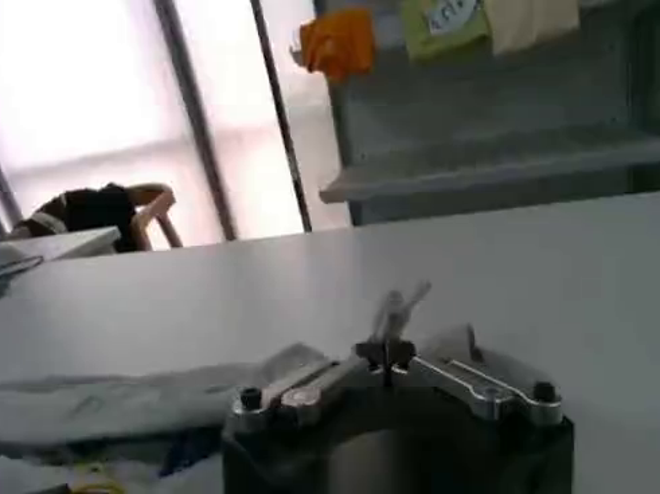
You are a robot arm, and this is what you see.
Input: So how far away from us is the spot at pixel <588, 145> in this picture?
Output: I'd say 1080 millimeters.
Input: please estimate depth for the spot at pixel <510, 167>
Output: It's 1060 millimeters away.
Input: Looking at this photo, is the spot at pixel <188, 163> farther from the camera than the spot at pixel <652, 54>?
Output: Yes.
